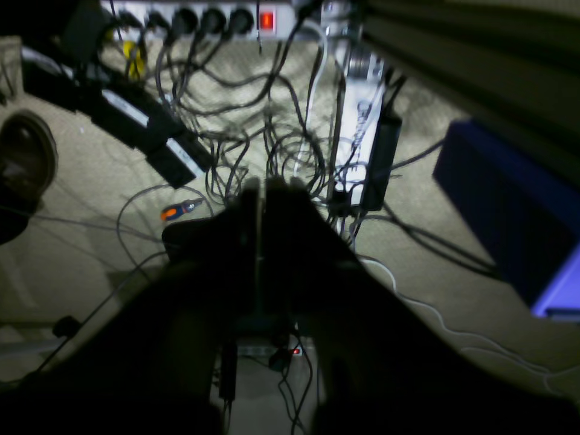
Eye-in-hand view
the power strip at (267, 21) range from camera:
543 mm
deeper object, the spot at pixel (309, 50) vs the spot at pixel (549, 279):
The spot at pixel (309, 50)
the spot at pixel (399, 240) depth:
1006 mm
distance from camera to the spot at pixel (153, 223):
863 mm
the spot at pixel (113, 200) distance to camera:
831 mm
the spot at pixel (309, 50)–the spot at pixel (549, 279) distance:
634 mm
